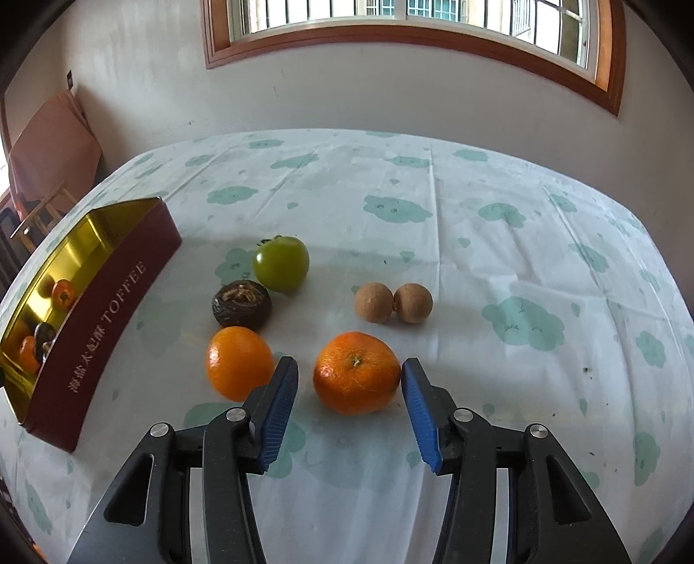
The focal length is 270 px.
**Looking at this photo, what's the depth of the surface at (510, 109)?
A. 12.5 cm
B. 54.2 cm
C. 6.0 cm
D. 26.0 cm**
B.

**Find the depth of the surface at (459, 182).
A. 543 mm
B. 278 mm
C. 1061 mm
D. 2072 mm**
B.

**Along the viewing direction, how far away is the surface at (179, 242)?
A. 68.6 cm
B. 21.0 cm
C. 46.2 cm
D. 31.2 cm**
B.

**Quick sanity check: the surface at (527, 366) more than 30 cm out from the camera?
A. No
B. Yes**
A.

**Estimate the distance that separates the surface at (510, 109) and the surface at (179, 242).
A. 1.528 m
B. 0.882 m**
B.

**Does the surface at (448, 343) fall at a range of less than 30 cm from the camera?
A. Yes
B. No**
A.

